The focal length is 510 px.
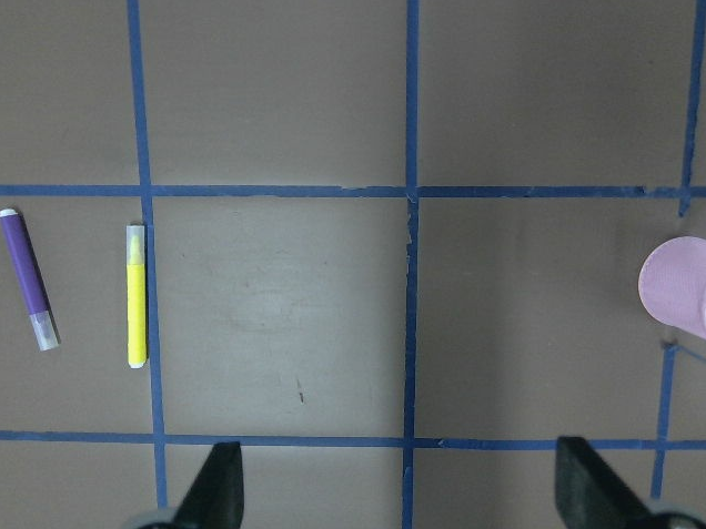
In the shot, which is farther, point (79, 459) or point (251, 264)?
point (79, 459)

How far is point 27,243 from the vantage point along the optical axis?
472 mm

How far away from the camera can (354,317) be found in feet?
1.568

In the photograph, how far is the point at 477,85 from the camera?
0.447 meters

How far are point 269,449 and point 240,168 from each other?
0.883 feet

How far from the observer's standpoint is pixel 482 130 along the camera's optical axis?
0.452 m

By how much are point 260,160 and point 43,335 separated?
0.858 feet

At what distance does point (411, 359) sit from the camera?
1.583ft

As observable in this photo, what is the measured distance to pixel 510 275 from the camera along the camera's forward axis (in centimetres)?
46.9

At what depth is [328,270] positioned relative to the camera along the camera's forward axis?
1.550 ft

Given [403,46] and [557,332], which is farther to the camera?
[557,332]

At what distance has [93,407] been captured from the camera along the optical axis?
497 millimetres

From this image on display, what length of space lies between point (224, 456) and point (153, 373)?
0.392 m

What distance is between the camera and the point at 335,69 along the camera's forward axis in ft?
1.469

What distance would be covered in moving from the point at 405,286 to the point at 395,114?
0.154m

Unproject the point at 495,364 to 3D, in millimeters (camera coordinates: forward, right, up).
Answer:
(481, 133, -94)

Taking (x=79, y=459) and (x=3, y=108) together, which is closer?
(x=3, y=108)

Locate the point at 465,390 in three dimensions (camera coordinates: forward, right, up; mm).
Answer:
(485, 106, -120)

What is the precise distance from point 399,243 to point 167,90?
24.6 centimetres

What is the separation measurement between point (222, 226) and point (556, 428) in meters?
0.367

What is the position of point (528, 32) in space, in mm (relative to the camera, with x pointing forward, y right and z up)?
(439, 150, 198)
